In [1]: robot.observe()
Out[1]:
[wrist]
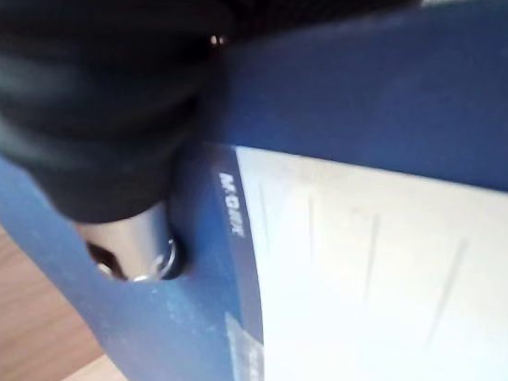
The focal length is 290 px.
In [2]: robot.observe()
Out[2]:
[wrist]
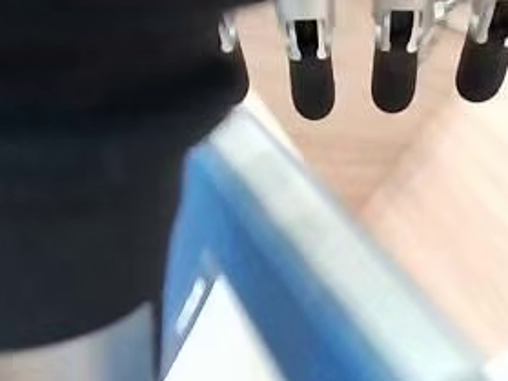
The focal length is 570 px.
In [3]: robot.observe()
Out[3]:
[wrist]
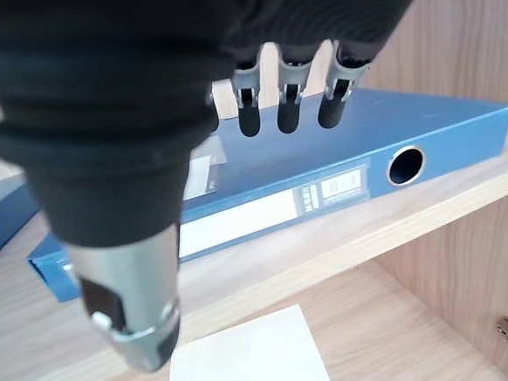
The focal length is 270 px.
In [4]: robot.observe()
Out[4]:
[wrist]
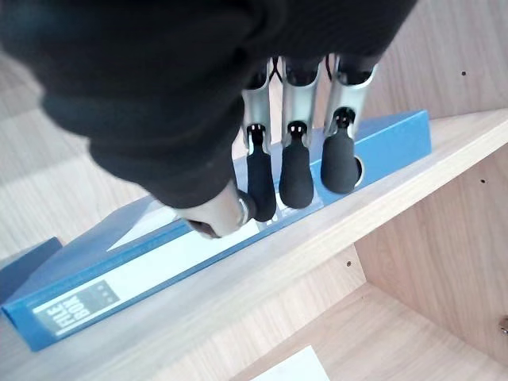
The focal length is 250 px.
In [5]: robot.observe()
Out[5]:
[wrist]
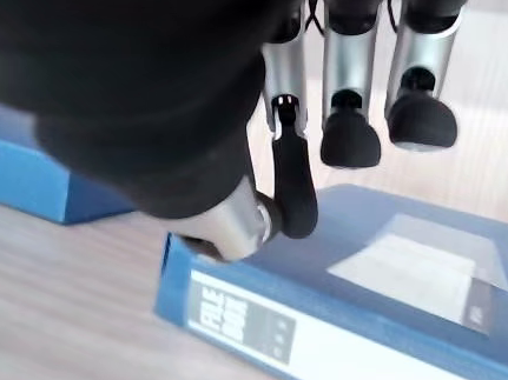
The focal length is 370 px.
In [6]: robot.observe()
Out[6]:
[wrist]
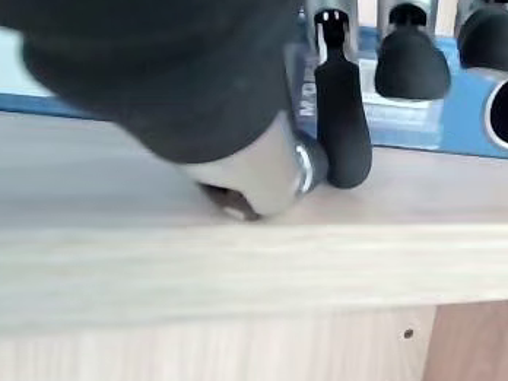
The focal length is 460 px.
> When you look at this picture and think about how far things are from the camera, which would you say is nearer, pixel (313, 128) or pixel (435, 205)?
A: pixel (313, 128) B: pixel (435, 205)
B
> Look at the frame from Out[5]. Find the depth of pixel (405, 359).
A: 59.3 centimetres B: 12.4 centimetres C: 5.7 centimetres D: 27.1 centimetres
B
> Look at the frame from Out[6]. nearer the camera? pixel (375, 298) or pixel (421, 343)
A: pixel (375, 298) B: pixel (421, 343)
A
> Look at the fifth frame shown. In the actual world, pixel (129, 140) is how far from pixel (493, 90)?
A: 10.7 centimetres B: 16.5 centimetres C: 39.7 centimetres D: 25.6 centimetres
C
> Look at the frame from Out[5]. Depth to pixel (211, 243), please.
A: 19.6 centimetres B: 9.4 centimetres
B
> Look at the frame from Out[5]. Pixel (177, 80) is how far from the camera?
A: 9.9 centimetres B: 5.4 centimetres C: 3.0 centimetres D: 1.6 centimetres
B
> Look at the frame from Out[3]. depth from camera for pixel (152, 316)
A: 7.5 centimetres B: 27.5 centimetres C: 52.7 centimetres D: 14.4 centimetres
A
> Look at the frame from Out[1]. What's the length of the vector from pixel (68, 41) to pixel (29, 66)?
0.9 centimetres
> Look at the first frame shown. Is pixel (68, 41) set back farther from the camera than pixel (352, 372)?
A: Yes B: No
B
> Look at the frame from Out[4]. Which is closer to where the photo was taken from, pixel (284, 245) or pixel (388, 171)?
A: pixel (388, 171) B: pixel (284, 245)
B
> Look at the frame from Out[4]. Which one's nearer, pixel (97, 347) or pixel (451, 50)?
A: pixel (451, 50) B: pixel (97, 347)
B
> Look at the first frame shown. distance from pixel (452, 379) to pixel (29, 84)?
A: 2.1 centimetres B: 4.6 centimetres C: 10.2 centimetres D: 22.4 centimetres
C
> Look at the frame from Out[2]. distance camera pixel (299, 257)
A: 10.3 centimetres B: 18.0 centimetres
A
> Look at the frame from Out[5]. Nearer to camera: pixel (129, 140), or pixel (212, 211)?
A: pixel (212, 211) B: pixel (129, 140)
B
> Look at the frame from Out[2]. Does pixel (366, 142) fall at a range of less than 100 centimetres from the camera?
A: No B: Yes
B
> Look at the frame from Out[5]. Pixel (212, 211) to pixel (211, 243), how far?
1.4 centimetres
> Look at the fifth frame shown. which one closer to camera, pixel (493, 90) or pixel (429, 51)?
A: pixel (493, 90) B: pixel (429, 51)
B
